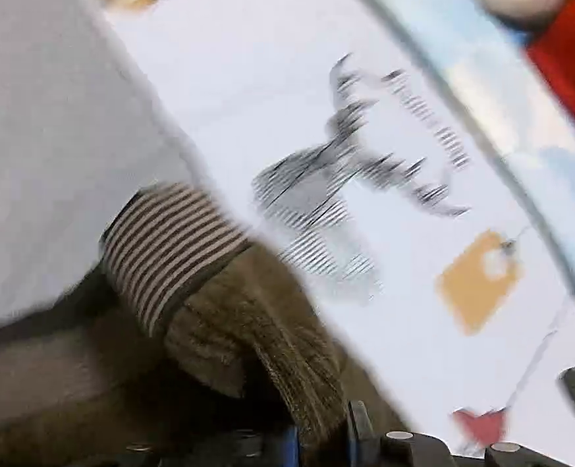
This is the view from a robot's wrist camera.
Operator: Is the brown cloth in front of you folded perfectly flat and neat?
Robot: No, it's bunched up and crumpled.
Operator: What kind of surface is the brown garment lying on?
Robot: A printed white fabric, like bedding.
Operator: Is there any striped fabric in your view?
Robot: Yes, there is.
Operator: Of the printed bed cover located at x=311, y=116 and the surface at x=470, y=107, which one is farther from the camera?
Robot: the surface at x=470, y=107
